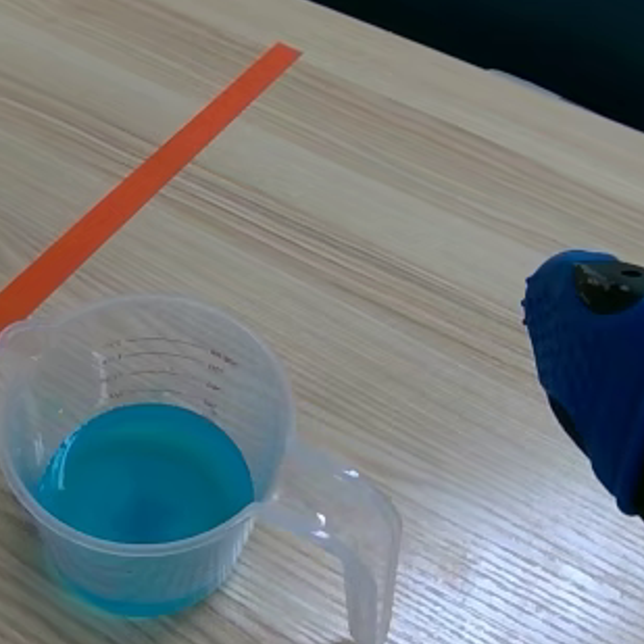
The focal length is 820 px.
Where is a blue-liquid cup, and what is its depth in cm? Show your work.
Pixel: (136, 349)
Opposite edges: (171, 610), (222, 314)
Apparent size = sqrt((222 - 171)^2 + (610 - 314)^2) = 300 px
True size: about 10.4 cm
Distance from the camera = focal length * true size / apparent size = 820 * 10.4 / 300 = 28.4 cm
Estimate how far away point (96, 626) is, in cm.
29.2
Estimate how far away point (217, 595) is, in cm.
30.5
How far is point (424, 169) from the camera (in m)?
0.487
